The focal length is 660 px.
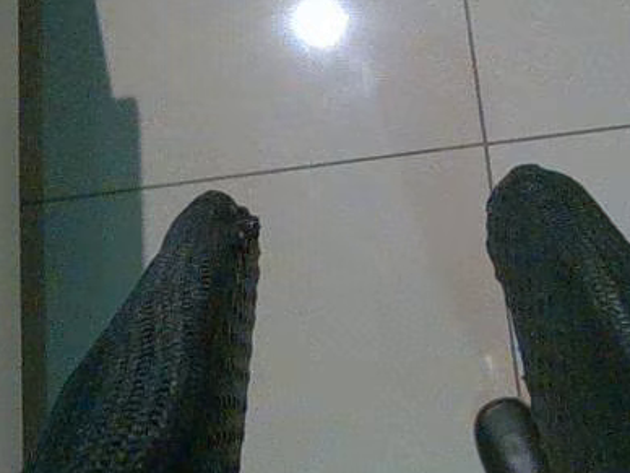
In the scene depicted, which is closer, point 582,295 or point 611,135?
point 582,295

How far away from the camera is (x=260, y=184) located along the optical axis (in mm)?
740

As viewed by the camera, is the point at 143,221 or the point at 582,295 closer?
the point at 582,295

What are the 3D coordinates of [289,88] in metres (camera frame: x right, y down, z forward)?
(-0.029, -0.168, 0.743)

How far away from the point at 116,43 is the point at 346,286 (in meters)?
0.410

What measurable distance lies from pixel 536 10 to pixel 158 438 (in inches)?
28.62

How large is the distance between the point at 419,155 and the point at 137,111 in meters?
0.338

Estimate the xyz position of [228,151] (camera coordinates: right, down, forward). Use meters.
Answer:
(-0.099, -0.097, 0.752)

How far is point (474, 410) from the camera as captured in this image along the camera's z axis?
2.198 feet

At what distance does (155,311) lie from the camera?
73mm

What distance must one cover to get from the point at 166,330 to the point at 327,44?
2.299 feet

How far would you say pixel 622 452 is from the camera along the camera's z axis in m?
0.067

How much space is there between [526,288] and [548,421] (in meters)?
0.017

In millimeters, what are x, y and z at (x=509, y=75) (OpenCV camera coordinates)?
(208, -172, 692)

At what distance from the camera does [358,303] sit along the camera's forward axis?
0.706 metres

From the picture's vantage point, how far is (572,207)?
8.0 cm

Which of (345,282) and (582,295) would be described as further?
(345,282)

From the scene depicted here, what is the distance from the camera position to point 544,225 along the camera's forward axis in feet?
0.265

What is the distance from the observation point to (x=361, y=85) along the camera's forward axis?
0.725 m

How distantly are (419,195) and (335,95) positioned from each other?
0.148 metres

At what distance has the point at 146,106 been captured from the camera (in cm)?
77.8
